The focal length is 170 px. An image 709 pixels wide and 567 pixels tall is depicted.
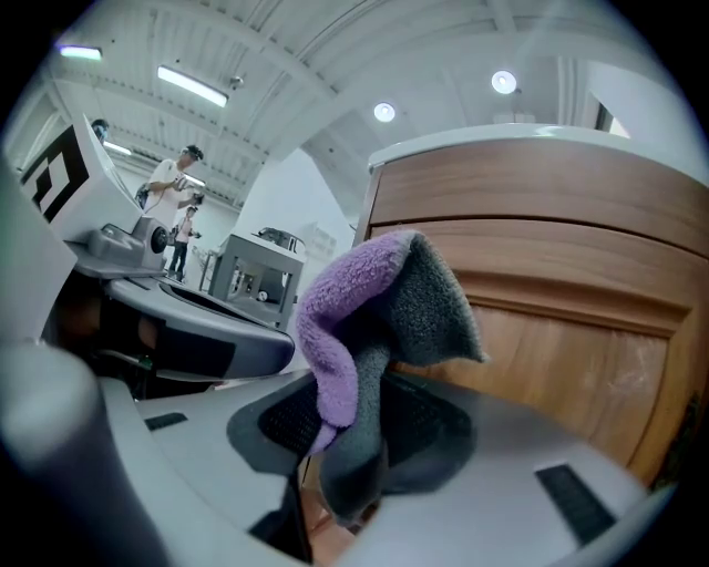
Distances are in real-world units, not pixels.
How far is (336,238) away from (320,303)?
4.615m

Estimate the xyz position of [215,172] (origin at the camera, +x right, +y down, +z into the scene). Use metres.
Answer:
(-3.213, -2.649, 2.730)

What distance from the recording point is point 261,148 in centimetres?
232.5

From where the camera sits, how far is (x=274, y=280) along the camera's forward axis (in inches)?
84.77

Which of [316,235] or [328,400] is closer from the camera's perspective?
[328,400]

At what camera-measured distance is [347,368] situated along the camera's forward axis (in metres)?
0.073

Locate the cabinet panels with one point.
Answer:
(554,298)

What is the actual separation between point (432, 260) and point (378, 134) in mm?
5424

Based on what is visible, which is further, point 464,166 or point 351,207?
point 351,207

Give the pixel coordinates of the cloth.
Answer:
(378, 320)

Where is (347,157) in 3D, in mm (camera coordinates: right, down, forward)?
(-229, -4090, 4522)

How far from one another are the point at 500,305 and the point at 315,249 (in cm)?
405.9

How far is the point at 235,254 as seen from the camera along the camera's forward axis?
63.6cm

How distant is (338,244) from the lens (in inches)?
179.08

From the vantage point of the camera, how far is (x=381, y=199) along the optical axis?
0.445ft

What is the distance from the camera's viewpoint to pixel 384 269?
0.201 feet

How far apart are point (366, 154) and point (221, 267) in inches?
215.28

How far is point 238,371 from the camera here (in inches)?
2.69

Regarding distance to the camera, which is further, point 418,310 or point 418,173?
point 418,173
